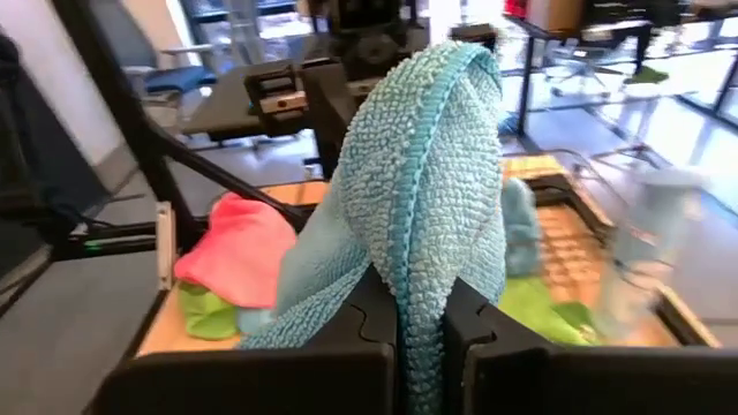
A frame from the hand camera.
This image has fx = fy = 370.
Point (692,247) appears at a camera distance of 1744mm.
Out of point (151,239) and point (430,372), closest to the camera is point (430,372).
A straight line from point (430,372) to point (692,247) would be 2239mm long.
The photo places point (708,234) at a depth of 1799mm.
